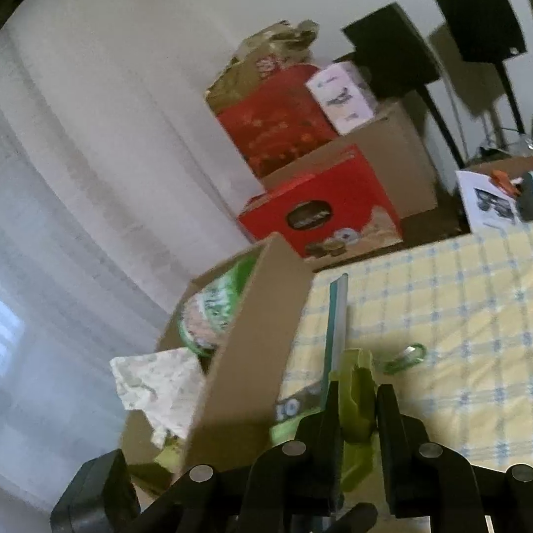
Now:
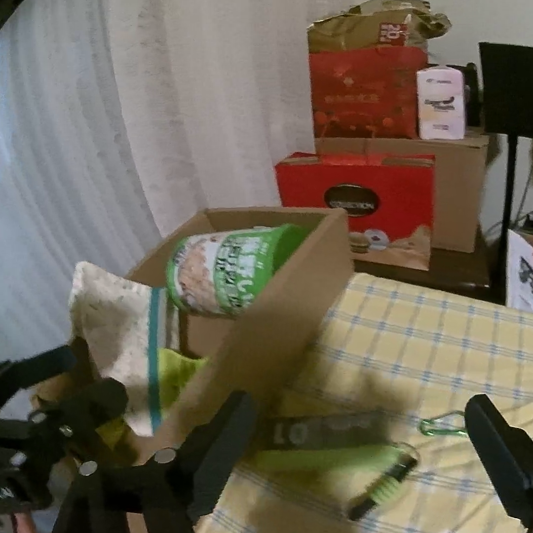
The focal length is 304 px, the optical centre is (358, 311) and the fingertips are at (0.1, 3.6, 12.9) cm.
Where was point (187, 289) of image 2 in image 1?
[194, 334]
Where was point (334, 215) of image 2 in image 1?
[272, 236]
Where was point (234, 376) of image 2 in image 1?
[234, 385]
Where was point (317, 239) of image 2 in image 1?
[262, 260]
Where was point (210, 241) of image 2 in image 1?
[198, 294]
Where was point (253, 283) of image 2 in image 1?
[230, 306]
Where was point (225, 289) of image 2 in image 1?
[216, 320]
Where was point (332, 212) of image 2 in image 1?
[271, 235]
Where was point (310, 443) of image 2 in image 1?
[301, 410]
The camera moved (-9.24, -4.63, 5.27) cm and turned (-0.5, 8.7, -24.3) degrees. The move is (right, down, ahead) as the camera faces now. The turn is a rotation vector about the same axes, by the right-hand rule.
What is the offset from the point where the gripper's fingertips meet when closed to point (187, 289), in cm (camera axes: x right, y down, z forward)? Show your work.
Match in image 1: (194, 334)
Lens distortion: too large to triangulate
Depth ≈ 28.1 cm
Right of the camera ≈ -17.9 cm
Down from the camera ≈ -2.3 cm
Offset = (right, down, depth) − fingertips = (-17.9, -2.3, 28.1) − (0.1, 3.6, 12.9) = (-18.0, -5.9, 15.2) cm
Between the fingers? no
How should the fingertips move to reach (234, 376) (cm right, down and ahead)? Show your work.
Match in image 1: (234, 385)
Lens distortion: too large to triangulate
Depth ≈ 19.9 cm
Right of the camera ≈ -8.8 cm
Down from the camera ≈ 4.6 cm
Offset = (right, down, depth) − fingertips = (-8.8, 4.6, 19.9) − (0.1, 3.6, 12.9) = (-8.9, 1.0, 7.0) cm
Between the fingers? no
